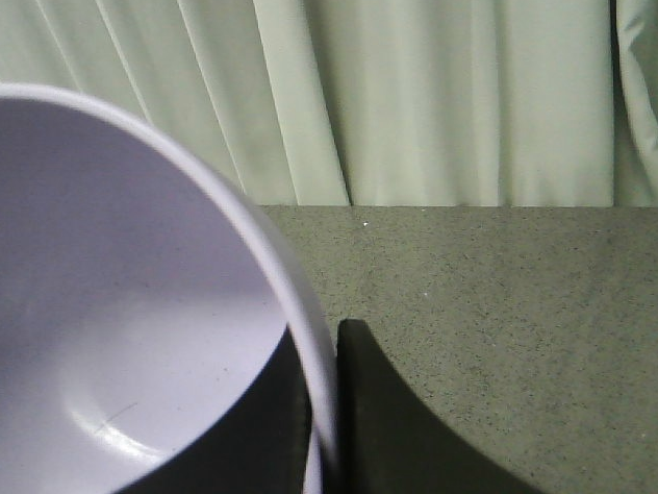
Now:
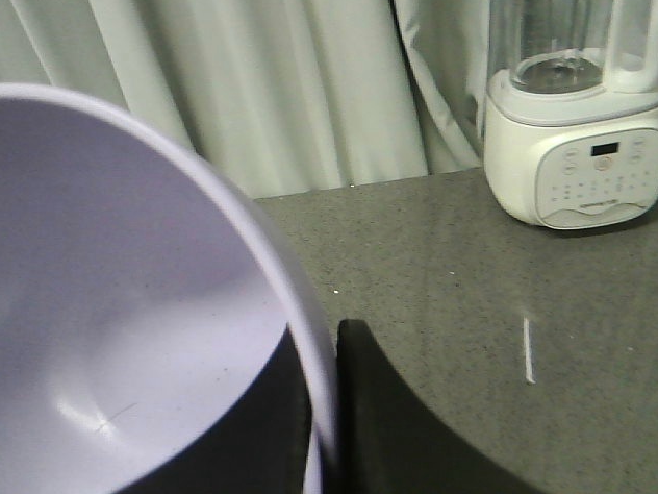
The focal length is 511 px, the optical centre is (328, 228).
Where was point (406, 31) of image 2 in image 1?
[625, 31]
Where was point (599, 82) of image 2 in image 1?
out of view
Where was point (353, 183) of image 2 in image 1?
[513, 204]
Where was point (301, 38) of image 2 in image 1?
[483, 29]
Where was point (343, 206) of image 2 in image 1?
[500, 232]
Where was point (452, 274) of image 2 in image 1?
[654, 349]
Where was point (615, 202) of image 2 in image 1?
out of view
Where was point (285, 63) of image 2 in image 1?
[458, 58]
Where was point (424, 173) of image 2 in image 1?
[607, 203]
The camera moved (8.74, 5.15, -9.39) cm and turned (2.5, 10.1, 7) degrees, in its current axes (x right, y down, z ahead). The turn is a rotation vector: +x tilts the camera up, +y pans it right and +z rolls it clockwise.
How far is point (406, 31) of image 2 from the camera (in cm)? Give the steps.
In image 1: (625, 31)
Lens distortion: small
With the camera's turn undone = (625, 31) rotated by (-2.5, -10.1, -7) degrees = (490, 44)
Parallax in x = 490 - 406 = 84 px
Pixels from centre = 490 - 328 = 162 px
Depth = (focal length * move right - pixels from centre * move ahead) / parallax = (511 * 8.74 - 162 * (-9.39)) / 84 = (4466.14 - (-1521.18)) / 84 = 5987.32 / 84 = 71.3 cm
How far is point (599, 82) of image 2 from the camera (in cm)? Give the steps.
In image 1: out of view, so can't triangulate
Estimated depth ≈ 61.1 cm
